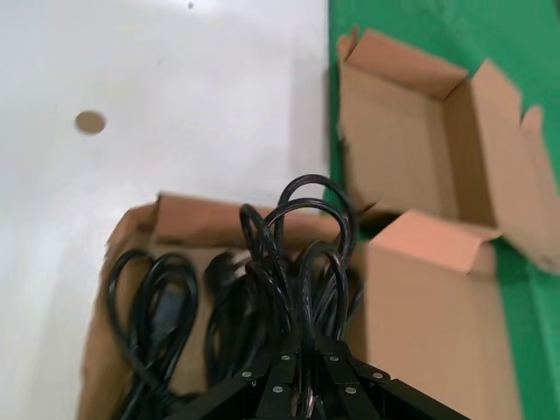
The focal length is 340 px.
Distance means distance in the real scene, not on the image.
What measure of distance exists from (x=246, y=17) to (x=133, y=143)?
24.0 centimetres

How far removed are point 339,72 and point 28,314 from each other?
0.402 m

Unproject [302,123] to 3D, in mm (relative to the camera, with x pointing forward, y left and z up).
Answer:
(422, -25, 109)

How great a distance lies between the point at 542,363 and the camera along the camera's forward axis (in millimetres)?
396

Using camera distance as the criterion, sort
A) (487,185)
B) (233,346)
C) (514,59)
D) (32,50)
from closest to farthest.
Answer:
(233,346) → (32,50) → (487,185) → (514,59)

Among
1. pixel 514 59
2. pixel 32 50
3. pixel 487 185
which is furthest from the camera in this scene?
pixel 514 59

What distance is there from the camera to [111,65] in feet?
1.186

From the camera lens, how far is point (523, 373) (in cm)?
39.9

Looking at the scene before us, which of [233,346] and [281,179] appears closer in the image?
[233,346]

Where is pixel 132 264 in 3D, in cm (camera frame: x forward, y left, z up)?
(28.1, 12.3, -4.3)

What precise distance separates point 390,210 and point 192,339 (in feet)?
0.737

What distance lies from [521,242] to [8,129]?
0.579 meters

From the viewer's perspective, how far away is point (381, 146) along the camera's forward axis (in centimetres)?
44.6

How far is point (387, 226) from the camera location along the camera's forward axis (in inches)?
14.87

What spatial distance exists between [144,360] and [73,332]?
6.6cm

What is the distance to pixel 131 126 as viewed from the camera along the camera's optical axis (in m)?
0.346

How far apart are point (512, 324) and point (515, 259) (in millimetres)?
82

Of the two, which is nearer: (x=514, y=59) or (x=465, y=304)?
(x=465, y=304)

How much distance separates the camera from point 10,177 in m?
0.294

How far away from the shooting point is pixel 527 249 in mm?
426

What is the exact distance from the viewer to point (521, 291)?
0.428 meters

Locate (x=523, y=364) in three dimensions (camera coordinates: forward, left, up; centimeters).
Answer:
(40.2, -28.7, -18.1)

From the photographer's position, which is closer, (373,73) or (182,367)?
(182,367)
